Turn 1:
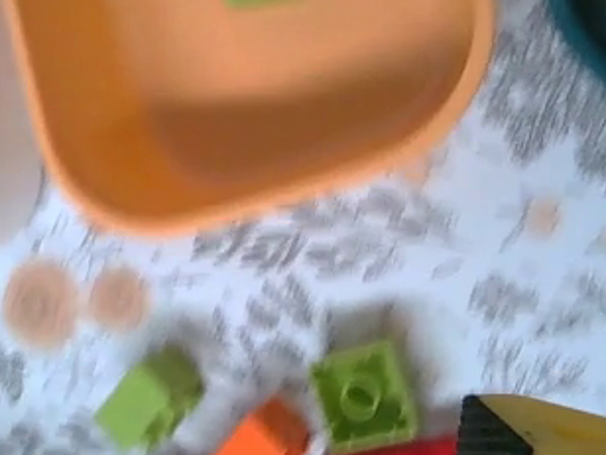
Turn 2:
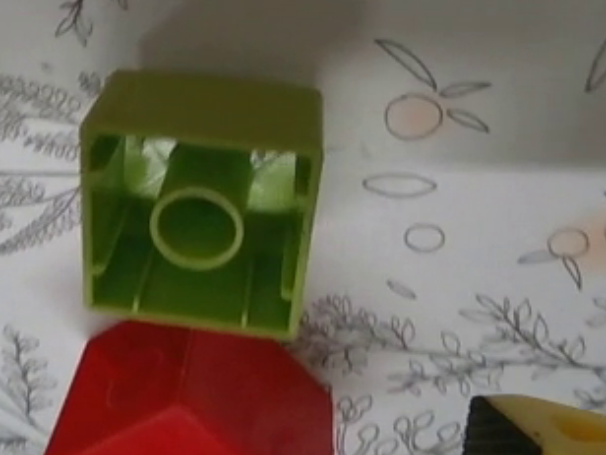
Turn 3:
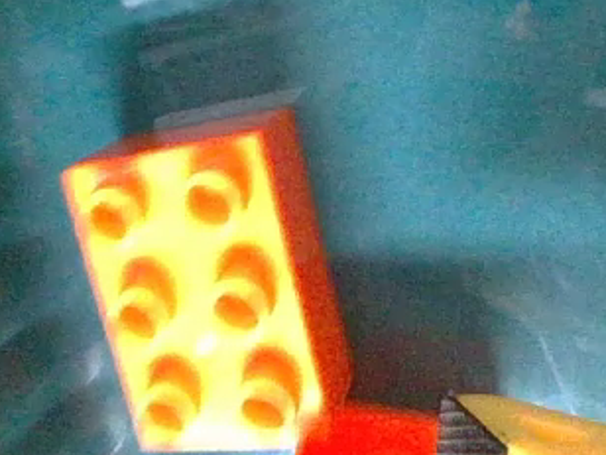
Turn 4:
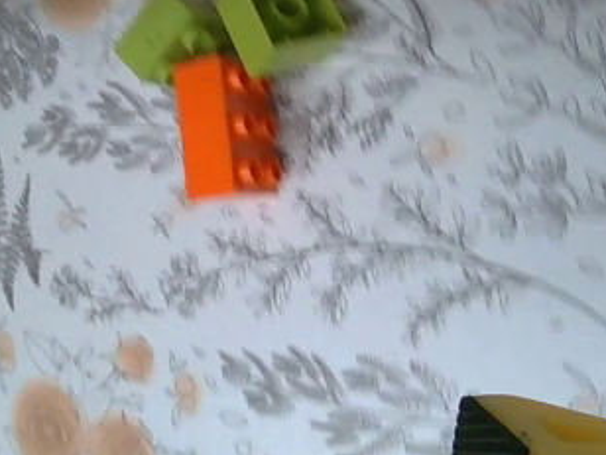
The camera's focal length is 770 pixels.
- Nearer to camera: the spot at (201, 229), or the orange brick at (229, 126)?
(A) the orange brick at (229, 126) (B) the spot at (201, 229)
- (A)
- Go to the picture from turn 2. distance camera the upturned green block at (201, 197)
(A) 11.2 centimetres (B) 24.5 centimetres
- (A)
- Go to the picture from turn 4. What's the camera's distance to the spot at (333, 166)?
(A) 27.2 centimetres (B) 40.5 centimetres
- (A)
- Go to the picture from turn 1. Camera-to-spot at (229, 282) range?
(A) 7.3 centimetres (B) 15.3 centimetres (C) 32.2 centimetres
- (C)
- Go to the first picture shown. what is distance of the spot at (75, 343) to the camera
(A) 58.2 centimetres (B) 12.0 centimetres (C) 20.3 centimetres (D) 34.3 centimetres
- (D)
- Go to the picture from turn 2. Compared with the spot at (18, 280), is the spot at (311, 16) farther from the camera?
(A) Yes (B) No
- (B)
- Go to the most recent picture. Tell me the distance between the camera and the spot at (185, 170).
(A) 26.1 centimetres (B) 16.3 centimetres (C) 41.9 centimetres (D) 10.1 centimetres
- (A)
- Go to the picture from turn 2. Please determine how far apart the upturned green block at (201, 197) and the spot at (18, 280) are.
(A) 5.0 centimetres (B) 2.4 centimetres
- (A)
